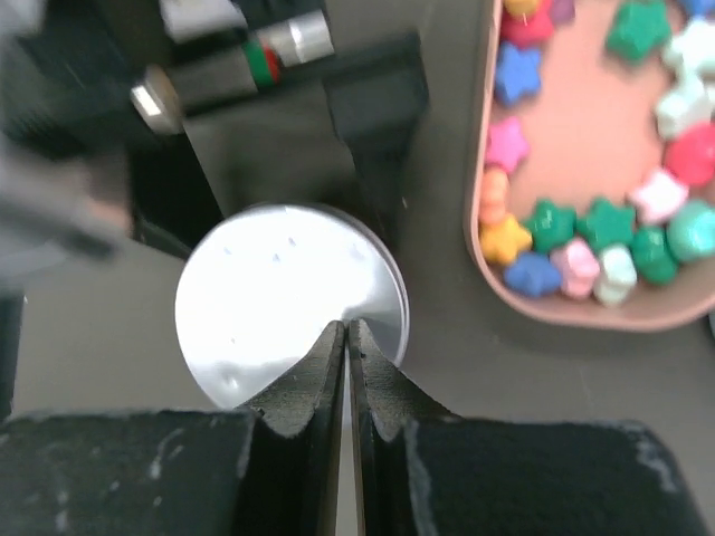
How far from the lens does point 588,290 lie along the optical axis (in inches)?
7.31

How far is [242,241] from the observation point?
14.9 centimetres

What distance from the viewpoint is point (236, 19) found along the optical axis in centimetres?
9.7

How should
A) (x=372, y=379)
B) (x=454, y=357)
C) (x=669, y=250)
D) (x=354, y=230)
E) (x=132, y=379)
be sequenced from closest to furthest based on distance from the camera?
(x=372, y=379) < (x=354, y=230) < (x=669, y=250) < (x=454, y=357) < (x=132, y=379)

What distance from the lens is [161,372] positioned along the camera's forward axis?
23.9cm

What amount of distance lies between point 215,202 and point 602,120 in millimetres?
179

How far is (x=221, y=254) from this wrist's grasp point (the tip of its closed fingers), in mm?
50

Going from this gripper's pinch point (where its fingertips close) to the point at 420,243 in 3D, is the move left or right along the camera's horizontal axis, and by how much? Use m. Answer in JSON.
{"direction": "right", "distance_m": 0.034}

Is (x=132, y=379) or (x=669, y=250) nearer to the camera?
(x=669, y=250)

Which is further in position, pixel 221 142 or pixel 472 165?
pixel 221 142

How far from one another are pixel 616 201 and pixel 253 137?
6.76 inches

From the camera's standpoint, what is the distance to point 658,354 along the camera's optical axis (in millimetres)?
205

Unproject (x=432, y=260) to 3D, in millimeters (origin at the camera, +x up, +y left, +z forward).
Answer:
(5, -36, 212)

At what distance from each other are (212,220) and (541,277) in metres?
0.148

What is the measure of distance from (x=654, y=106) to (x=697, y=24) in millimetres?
31

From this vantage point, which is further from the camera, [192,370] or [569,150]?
[569,150]

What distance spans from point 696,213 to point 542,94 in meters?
0.078

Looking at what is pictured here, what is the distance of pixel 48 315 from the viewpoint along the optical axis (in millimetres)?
243

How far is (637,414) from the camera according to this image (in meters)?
0.210

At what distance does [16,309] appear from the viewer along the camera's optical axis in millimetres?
246

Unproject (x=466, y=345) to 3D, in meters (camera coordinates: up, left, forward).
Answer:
(-0.036, -0.054, 0.216)

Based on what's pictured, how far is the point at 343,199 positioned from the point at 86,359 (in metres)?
0.171

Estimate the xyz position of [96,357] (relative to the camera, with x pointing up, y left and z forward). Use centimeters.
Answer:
(-4.8, 14.6, 24.3)

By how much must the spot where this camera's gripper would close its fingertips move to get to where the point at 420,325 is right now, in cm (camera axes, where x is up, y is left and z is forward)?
(-0.6, -3.5, 6.8)

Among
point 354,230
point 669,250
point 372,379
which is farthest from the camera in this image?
point 669,250

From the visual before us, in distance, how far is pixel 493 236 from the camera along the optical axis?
0.188 metres

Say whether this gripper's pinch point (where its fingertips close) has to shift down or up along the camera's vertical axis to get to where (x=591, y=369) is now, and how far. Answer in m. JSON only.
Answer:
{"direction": "down", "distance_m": 0.027}
